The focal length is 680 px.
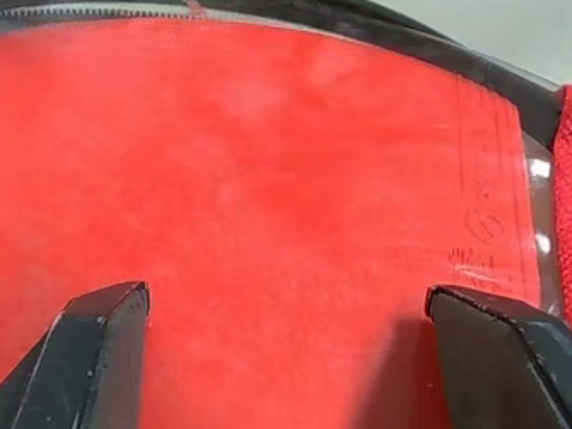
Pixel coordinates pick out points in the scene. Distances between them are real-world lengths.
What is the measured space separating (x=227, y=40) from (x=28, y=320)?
0.085 meters

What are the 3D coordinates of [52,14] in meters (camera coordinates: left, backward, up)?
(0.058, -0.165, 0.049)

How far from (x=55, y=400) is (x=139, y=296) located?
0.038 m

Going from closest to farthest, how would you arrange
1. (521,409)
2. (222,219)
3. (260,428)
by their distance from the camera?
(521,409), (260,428), (222,219)

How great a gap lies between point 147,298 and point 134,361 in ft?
0.056

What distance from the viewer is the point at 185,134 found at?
0.142 m

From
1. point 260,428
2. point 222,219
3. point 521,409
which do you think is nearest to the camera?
point 521,409

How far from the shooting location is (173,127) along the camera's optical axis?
0.471 feet

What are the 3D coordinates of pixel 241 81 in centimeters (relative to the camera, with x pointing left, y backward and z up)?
(1.0, -15.4, 3.0)

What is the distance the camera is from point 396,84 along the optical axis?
15.3cm

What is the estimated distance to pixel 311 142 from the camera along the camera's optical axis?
142mm

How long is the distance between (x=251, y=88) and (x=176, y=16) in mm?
32

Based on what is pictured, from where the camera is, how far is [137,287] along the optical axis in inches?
4.00

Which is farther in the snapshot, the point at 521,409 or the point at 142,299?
the point at 142,299

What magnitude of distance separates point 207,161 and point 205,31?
0.042m

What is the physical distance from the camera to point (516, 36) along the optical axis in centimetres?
20.3

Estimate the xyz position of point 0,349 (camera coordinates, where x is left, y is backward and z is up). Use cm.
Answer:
(4.5, -10.2, -2.1)

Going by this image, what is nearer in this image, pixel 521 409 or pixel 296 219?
pixel 521 409

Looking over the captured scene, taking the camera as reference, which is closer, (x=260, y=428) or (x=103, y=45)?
(x=260, y=428)

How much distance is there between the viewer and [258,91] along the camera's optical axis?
0.499 ft

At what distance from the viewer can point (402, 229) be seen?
0.414 ft

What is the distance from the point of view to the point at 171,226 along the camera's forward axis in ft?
0.411
